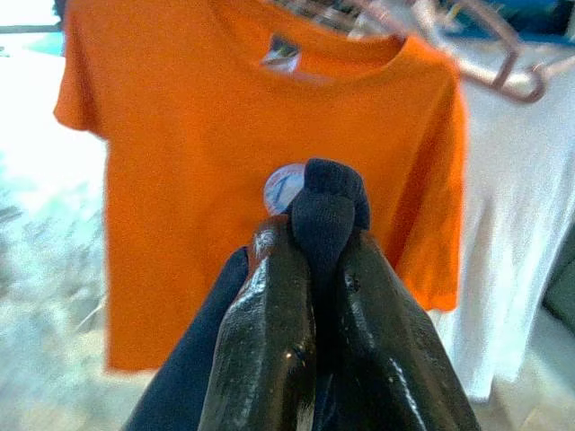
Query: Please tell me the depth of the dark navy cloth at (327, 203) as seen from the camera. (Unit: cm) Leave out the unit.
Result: 7.9
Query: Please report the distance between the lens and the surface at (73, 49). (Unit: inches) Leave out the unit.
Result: 14.2
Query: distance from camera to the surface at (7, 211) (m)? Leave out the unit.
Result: 1.054
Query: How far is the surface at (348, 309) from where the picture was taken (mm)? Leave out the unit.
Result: 65
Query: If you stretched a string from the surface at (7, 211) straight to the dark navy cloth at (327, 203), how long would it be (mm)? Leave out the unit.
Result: 1278
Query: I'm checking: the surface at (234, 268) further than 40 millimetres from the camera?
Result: yes
